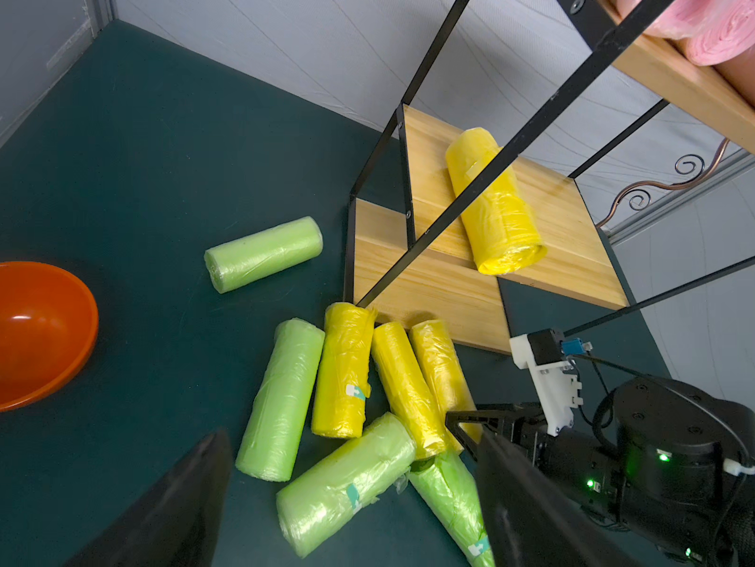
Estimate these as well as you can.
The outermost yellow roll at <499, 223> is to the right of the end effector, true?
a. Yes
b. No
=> a
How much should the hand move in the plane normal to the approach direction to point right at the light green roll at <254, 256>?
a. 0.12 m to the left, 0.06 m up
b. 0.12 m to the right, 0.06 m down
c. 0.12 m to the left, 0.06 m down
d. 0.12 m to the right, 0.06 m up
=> c
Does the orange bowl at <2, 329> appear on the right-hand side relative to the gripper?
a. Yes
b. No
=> b
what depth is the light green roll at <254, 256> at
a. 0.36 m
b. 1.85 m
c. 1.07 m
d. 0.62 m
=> a
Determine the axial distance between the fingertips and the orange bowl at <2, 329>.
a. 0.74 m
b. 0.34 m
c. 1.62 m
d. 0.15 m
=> d
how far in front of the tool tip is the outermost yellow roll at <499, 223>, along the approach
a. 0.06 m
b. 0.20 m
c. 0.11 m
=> b
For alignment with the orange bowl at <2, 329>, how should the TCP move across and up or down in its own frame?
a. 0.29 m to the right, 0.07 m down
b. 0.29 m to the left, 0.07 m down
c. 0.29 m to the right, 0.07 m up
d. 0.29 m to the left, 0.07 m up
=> b
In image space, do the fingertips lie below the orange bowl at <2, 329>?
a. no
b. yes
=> b
